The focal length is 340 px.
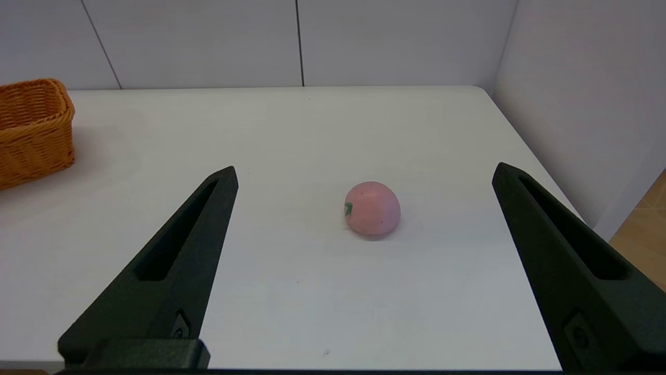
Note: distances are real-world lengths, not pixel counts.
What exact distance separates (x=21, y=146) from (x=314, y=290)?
478mm

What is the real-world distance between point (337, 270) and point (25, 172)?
1.651ft

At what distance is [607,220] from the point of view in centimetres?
43.4

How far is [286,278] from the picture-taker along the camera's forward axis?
374 mm

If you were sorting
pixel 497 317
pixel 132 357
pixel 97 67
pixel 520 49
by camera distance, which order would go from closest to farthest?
pixel 132 357 < pixel 497 317 < pixel 520 49 < pixel 97 67

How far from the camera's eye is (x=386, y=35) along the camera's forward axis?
2.113 ft

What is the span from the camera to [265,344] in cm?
32.0

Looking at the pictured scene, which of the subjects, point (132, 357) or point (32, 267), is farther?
point (32, 267)

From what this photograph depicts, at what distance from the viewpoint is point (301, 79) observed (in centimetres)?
71.2

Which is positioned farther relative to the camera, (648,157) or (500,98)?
(500,98)

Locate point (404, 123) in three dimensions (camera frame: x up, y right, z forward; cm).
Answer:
(13.9, 18.5, 61.1)

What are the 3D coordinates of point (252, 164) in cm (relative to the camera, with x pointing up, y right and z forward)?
(5.3, -7.8, 52.6)

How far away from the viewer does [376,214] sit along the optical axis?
15.37 inches

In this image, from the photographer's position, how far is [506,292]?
13.77 inches

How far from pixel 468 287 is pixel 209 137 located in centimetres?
46.1

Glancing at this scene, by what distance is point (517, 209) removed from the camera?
10.2cm

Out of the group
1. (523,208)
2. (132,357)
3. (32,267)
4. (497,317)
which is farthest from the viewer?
(32,267)

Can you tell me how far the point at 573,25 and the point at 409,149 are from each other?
11.73 inches

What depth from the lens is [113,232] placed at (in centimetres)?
43.1

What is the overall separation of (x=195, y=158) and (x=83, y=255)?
0.722 ft

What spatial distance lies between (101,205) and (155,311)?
0.477 m

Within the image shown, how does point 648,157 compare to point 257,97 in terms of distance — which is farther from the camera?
point 257,97

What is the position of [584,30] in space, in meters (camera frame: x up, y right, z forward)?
(0.240, 0.402, 0.451)
